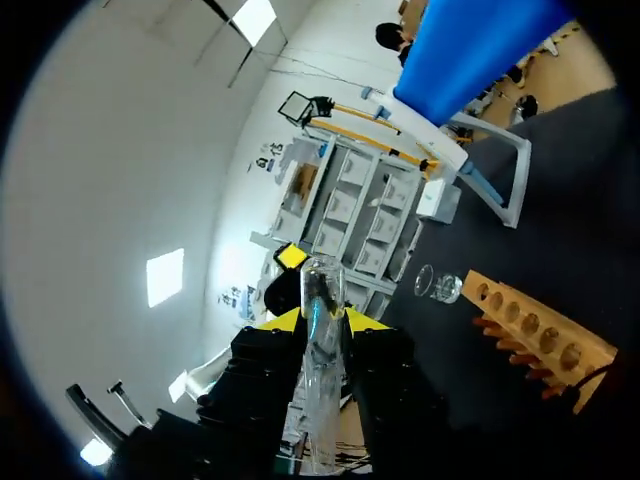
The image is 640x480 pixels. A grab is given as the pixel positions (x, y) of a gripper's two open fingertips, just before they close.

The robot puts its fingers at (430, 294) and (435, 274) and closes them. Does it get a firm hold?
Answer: No

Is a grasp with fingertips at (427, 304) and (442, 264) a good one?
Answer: Yes

